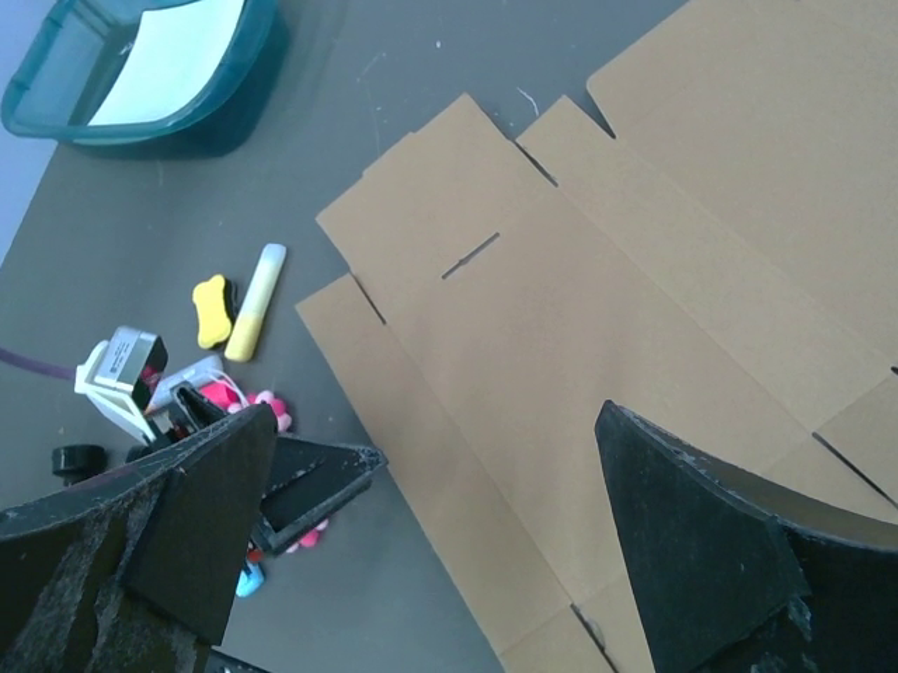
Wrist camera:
Q1. Right or left: which way to slide the gripper toward the cardboard at column 675, row 269? Use a full sentence.
A1. The cardboard at column 675, row 269 is positioned to the gripper's right.

Q2. How far ahead, along the approach direction, is the cardboard at column 675, row 269 from the gripper fingers? Use a full sentence.
A2. The forward distance from the fingertips along the approach axis to the cardboard at column 675, row 269 is 8.4in.

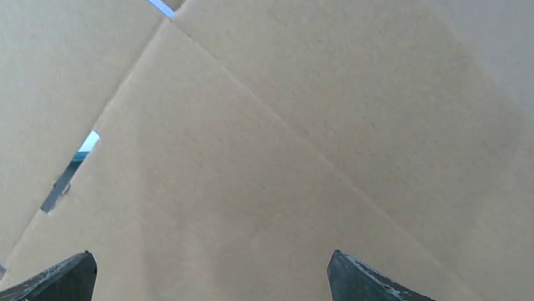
Q3. Right or left: which way to slide the gripper toward the cardboard at column 315, row 110? Use a full sentence.
A3. The cardboard at column 315, row 110 is positioned to the gripper's right.

Q4. How far ahead, along the approach direction, is the cardboard at column 315, row 110 from the gripper fingers? Use a full sentence.
A4. The forward distance from the fingertips along the approach axis to the cardboard at column 315, row 110 is 1.8in.

